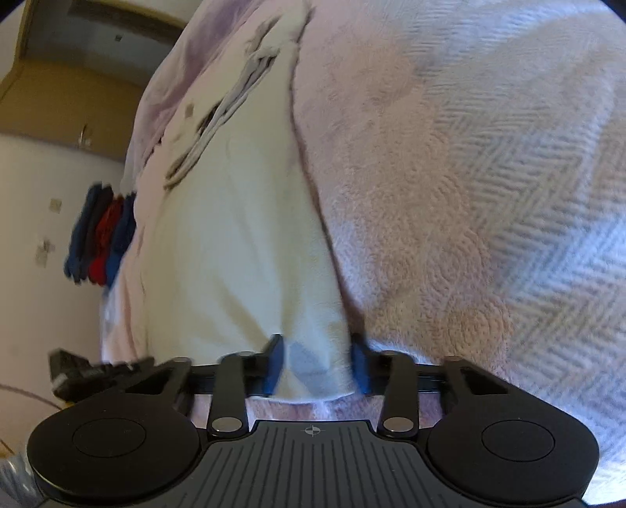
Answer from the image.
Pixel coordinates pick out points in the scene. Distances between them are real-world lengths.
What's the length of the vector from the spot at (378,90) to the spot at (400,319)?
14.5 centimeters
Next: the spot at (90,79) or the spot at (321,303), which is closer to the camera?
The spot at (321,303)
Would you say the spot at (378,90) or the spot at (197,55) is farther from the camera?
The spot at (197,55)
